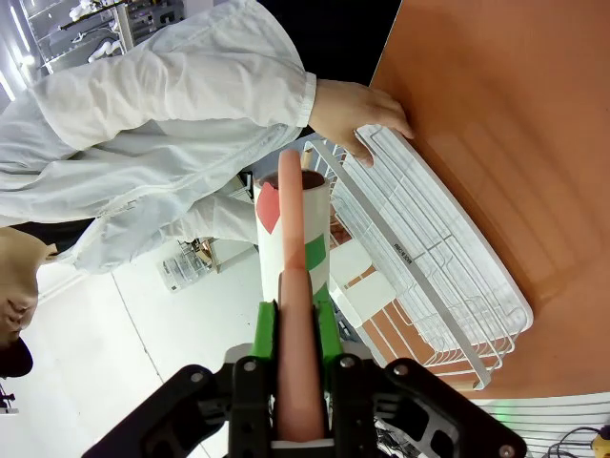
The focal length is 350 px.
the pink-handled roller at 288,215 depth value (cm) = 17.9
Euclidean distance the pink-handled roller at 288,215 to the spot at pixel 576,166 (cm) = 32.5
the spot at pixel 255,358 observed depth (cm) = 10.7
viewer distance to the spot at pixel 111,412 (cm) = 370.6
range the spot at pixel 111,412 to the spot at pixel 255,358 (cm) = 502.2
